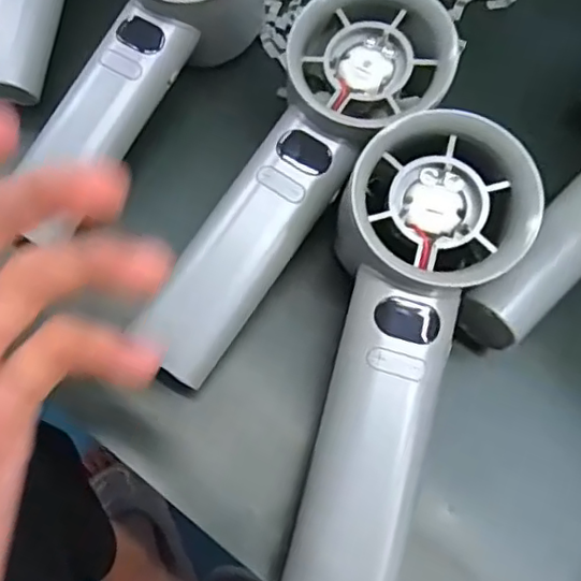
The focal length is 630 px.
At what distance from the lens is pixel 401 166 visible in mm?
217

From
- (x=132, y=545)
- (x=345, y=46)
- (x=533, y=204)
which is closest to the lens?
(x=533, y=204)

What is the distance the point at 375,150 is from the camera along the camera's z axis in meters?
0.211

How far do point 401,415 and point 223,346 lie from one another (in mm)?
63

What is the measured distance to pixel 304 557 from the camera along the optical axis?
20.9 cm

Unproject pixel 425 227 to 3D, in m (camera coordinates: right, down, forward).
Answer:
(0.043, -0.022, 0.219)

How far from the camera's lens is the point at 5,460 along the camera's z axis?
0.540 ft

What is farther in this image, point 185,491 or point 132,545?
point 132,545

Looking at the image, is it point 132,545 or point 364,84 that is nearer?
point 364,84

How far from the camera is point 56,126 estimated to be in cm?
23.0

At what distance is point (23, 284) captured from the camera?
6.61 inches

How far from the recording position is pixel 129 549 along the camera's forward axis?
785 millimetres

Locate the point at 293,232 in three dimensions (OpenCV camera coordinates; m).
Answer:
(0.000, -0.022, 0.234)

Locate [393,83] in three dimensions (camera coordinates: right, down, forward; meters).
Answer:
(0.035, -0.075, 0.230)

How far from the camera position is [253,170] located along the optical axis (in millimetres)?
232

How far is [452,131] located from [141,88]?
11.7 cm

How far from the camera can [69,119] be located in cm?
23.1

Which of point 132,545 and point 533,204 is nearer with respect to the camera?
point 533,204

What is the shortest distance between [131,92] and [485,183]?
0.438 feet

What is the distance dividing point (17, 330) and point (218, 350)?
3.11 inches

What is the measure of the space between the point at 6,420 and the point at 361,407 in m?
0.110

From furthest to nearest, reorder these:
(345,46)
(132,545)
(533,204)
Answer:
(132,545) → (345,46) → (533,204)

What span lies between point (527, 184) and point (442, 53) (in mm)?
55
